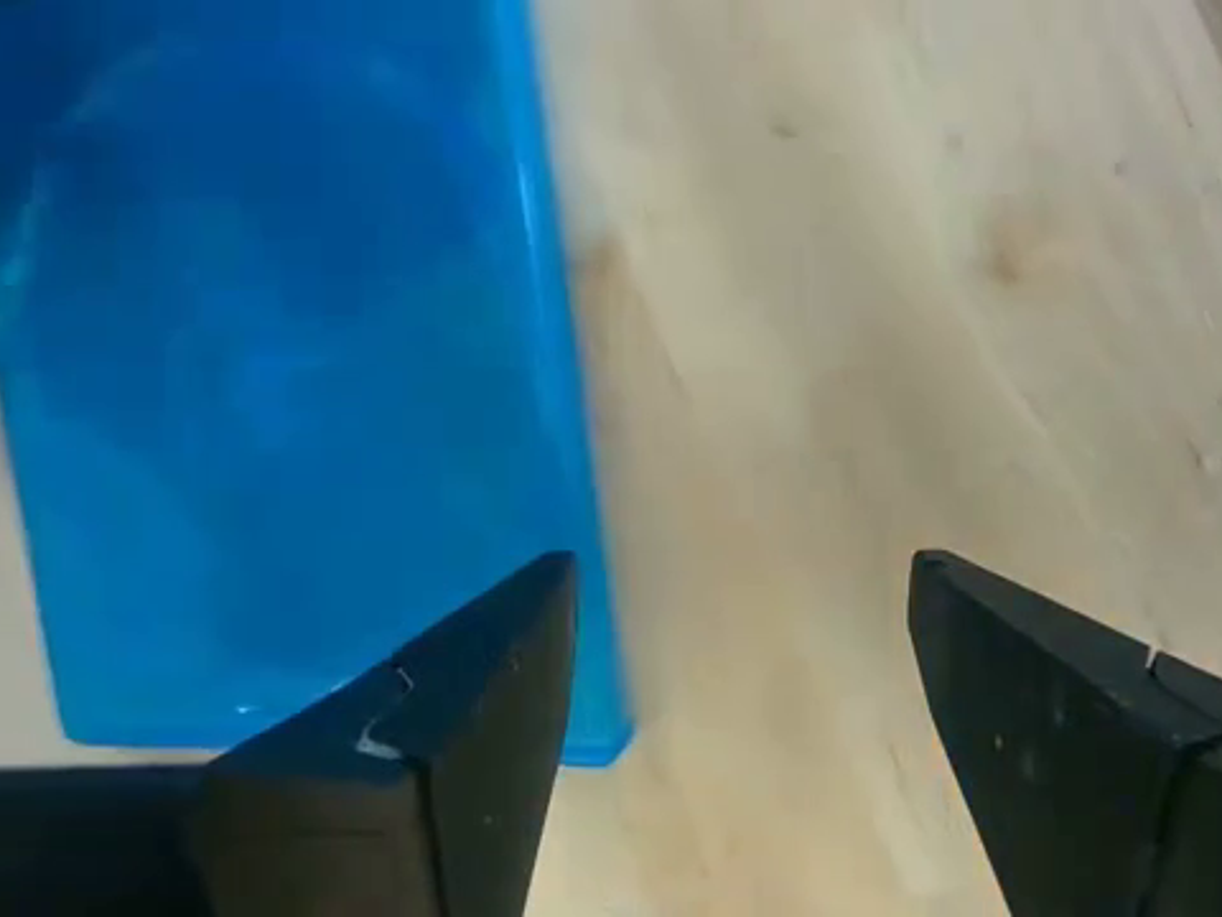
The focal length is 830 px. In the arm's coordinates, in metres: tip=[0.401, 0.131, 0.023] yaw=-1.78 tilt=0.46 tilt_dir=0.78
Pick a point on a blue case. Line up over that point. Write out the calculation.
Blue case: at (255, 177)
Spot straight below the gripper: (824, 550)
Offset right in the image ≈ -0.105 m
Offset up in the image ≈ 0.066 m
Image right, in the arm's axes = (cos(yaw), sin(yaw)) = (cos(-1.78), sin(-1.78)) = (-0.208, -0.978)
Image up, in the arm's axes = (-sin(yaw), cos(yaw)) = (0.978, -0.208)
Move = offset right × image right + offset up × image up = -0.105 × (-0.208, -0.978) + 0.066 × (0.978, -0.208) = (0.086, 0.089) m
New position = tip + move = (0.401, 0.131) + (0.086, 0.089) = (0.487, 0.220) m
Length of the move = √(0.086² + 0.089²) = 0.124 m
Lined up before the move (within 0.02 m)? 0.124 ≥ 0.02, so no
